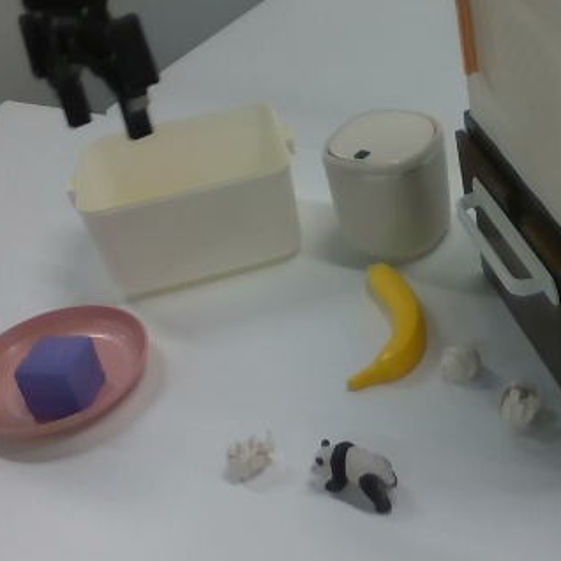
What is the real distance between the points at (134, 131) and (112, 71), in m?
0.053
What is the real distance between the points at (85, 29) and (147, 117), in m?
0.085
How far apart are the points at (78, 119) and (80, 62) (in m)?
0.075
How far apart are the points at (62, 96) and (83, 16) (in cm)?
10.4
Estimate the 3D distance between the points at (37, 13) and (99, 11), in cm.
4.8
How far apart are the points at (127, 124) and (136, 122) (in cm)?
0.8
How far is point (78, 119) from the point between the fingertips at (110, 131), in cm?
4.4
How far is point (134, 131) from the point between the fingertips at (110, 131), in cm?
5.1
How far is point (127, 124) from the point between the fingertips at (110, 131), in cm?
5.2
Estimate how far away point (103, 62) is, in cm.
87.0
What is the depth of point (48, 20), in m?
0.896
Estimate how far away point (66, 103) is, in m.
0.940
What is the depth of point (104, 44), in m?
0.878
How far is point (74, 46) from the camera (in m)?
0.870
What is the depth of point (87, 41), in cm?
87.0
